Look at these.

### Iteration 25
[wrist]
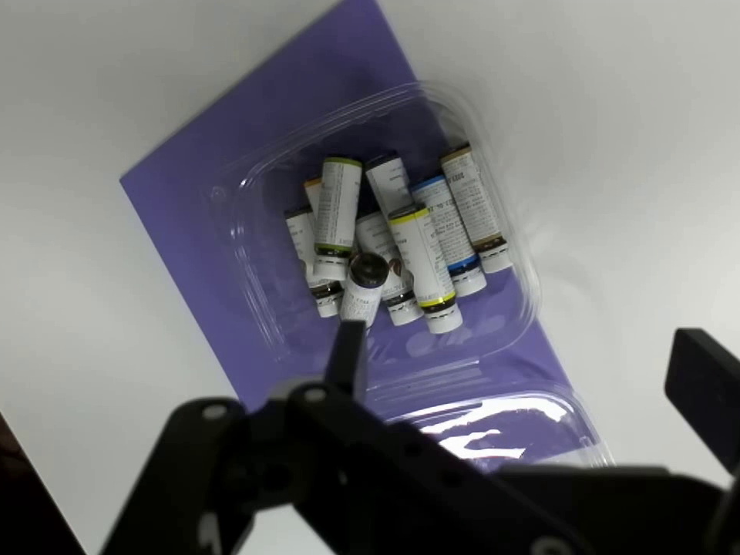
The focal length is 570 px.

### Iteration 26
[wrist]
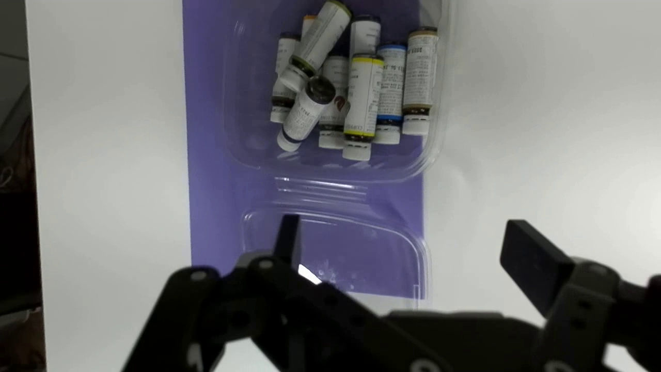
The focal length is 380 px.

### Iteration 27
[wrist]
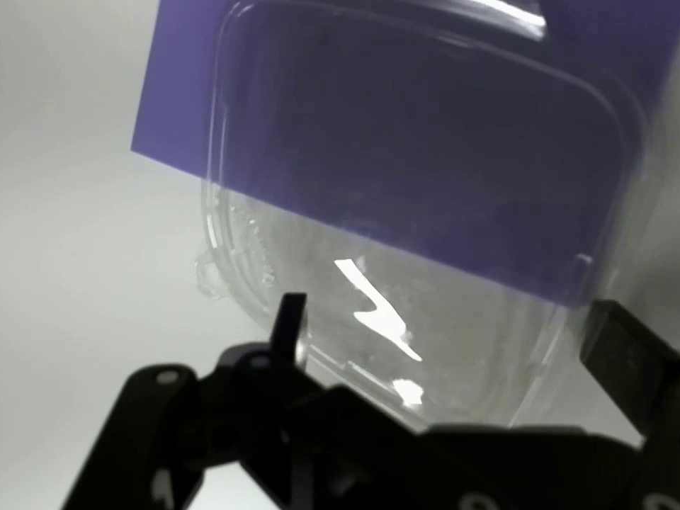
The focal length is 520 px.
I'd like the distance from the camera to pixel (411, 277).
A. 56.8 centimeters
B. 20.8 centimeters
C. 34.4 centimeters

B. 20.8 centimeters

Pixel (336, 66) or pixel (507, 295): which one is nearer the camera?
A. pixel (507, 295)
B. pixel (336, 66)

A. pixel (507, 295)

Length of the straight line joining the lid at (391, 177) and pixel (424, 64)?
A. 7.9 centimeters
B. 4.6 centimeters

B. 4.6 centimeters

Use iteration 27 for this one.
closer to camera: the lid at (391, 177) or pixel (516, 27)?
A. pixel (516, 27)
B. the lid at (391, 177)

A. pixel (516, 27)

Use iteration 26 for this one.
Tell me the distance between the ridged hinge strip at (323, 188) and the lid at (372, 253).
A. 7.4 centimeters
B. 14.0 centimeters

A. 7.4 centimeters

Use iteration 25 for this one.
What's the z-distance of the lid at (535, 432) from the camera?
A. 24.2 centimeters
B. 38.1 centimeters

B. 38.1 centimeters

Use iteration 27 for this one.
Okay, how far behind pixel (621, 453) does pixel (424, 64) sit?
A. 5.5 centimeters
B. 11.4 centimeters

B. 11.4 centimeters

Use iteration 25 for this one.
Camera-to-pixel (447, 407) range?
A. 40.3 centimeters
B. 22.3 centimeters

A. 40.3 centimeters

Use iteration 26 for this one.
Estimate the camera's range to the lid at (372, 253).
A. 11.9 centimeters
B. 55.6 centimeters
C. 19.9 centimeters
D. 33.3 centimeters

D. 33.3 centimeters

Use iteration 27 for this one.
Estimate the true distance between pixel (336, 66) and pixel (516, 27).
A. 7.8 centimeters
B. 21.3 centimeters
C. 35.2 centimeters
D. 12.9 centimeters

A. 7.8 centimeters

